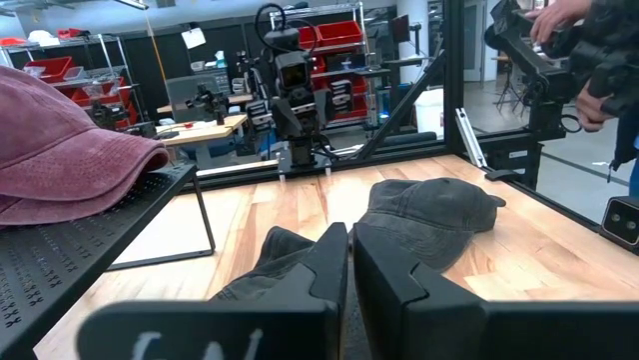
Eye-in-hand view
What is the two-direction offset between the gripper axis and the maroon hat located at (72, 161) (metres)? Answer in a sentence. The sideways and vertical offset from the gripper's axis to the maroon hat located at (72, 161) is 0.253m left and 0.030m down.
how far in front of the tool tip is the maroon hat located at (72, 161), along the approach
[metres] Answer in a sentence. The forward distance from the fingertips along the gripper's pointing direction to the maroon hat located at (72, 161) is 0.201m.
